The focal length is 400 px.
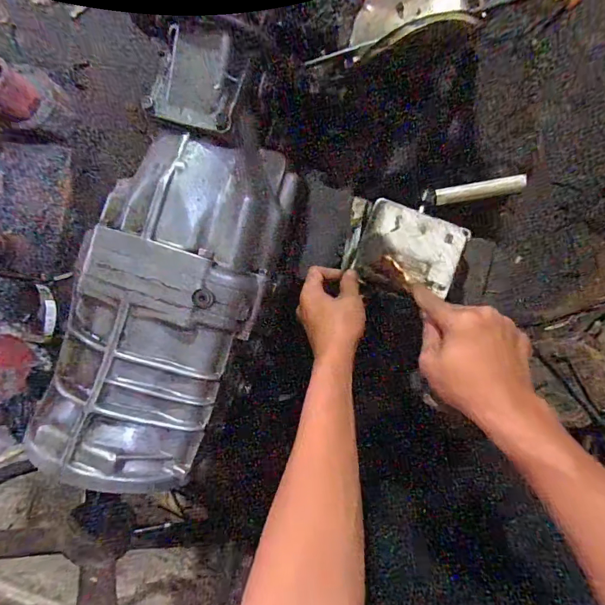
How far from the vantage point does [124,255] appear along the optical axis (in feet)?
1.29

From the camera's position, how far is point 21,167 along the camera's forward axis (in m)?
1.17

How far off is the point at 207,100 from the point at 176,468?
374 millimetres

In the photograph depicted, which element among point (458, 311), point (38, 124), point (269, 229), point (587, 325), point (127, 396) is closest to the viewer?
point (458, 311)

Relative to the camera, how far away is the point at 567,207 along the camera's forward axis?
1044 millimetres

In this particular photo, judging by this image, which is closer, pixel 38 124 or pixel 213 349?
pixel 213 349

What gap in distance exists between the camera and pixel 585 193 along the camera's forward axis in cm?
103.0

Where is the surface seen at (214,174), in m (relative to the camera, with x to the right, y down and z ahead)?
(-0.089, -0.130, 0.406)

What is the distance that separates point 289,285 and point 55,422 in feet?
0.91

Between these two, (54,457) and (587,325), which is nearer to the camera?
(54,457)

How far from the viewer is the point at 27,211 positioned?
1.23 meters

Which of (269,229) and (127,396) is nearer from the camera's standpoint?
(127,396)

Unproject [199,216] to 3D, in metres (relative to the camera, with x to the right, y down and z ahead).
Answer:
(-0.103, -0.087, 0.400)

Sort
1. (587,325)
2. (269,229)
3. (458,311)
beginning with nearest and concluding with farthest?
(458,311), (269,229), (587,325)

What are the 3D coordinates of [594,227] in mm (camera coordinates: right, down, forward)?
(751, -193, 1025)

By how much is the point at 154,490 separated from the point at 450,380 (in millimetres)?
308

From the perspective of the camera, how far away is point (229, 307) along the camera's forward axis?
403 millimetres

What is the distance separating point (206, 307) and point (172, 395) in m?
0.10

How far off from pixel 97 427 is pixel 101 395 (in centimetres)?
3.1

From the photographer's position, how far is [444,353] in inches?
13.61

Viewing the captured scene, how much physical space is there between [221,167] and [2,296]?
3.931ft

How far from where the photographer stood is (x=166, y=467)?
0.41 metres

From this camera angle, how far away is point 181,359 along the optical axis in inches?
16.08
